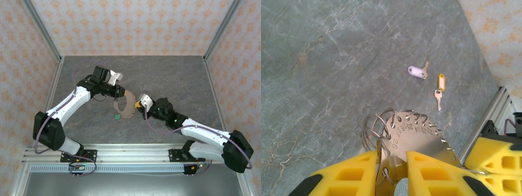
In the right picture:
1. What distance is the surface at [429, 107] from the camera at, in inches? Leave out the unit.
15.1
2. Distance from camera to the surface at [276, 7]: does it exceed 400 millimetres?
No
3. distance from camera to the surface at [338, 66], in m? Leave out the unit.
0.274
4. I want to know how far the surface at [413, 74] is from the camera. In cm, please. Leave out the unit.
36.9
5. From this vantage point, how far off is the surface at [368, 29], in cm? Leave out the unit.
32.0
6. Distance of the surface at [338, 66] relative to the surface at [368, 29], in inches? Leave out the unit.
4.1
